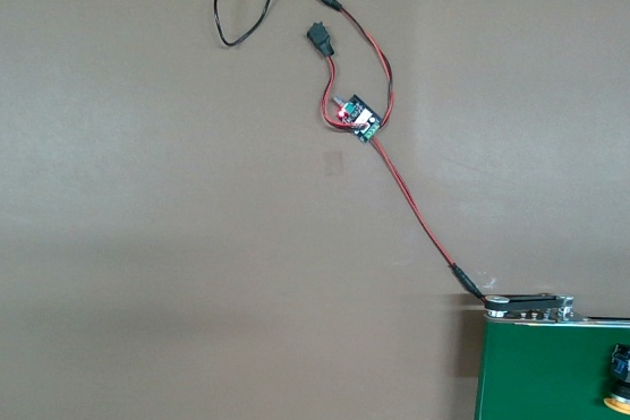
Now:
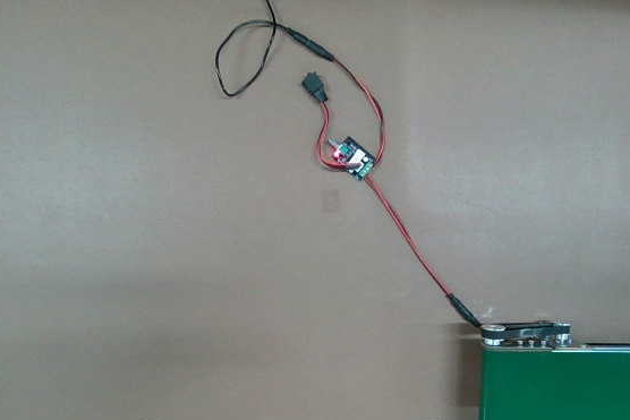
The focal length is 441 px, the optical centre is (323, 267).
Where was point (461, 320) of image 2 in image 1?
[463, 291]
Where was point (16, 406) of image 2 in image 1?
[1, 371]
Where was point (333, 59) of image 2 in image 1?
[341, 9]
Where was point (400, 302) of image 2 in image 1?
[402, 271]
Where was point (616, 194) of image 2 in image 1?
[628, 165]
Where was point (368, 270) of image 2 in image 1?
[371, 237]
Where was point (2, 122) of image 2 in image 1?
out of view
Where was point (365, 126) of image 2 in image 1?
[372, 84]
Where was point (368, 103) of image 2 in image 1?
[377, 59]
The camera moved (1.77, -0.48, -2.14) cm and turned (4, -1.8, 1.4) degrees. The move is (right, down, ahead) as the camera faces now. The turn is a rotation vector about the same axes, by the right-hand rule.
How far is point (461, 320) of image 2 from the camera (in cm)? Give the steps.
Match in image 1: (463, 291)
Lens distortion: small
With the camera's turn undone = (463, 291) rotated by (-4, 1.8, -1.4) degrees = (480, 319)
Shift in x = 480 - 461 = 19 px
Pixels from centre = 480 - 323 = 157 px
Depth = (focal length * move right - pixels from centre * move ahead) / shift = (441 * 1.77 - 157 * (-2.14)) / 19 = (780.57 - (-335.98)) / 19 = 1116.55 / 19 = 58.8 cm
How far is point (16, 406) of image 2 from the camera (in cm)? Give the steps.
Match in image 1: (1, 371)
Lens distortion: small
With the camera's turn undone = (1, 371) rotated by (-4, 1.8, -1.4) degrees = (19, 409)
Shift in x = 19 - 16 = 3 px, too small to triangulate
Depth: about 59.6 cm
